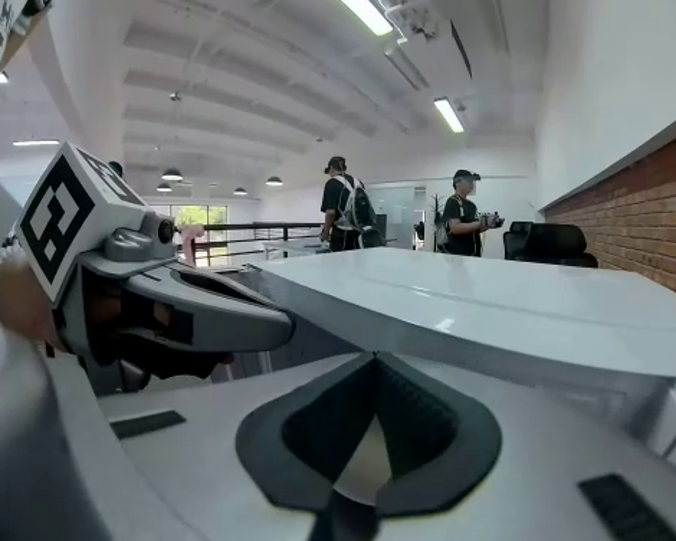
farther from camera (the spot at pixel (409, 186) vs the spot at pixel (488, 160))	The spot at pixel (409, 186)
d(the spot at pixel (409, 186), the spot at pixel (286, 146))	10.0 feet
estimated depth of the spot at pixel (286, 146)	15.4 feet
depth of the spot at pixel (555, 151)	4.8 feet
